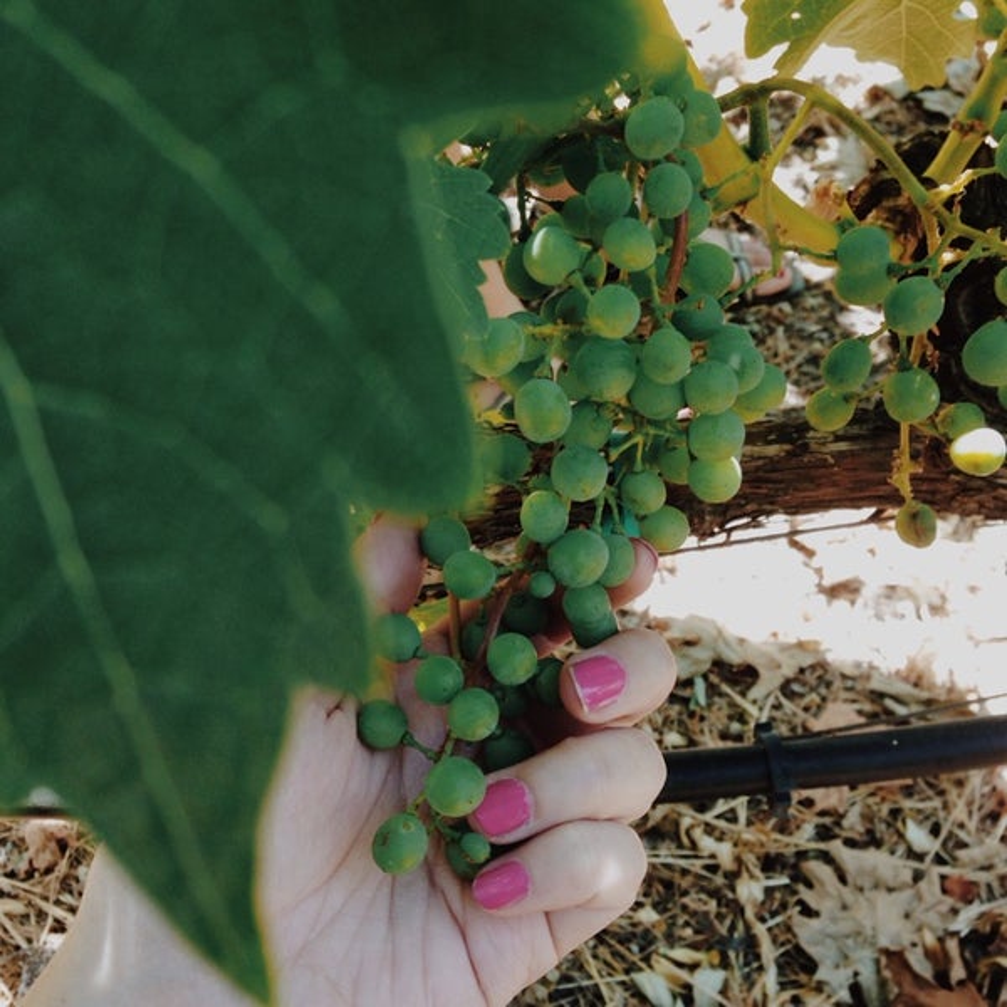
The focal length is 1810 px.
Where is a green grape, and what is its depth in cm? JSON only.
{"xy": [737, 354], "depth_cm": 37.3}
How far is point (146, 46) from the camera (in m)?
0.21
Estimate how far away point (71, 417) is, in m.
0.21
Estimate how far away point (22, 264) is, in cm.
21.0
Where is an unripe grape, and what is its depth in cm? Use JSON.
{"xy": [541, 410], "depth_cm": 35.9}
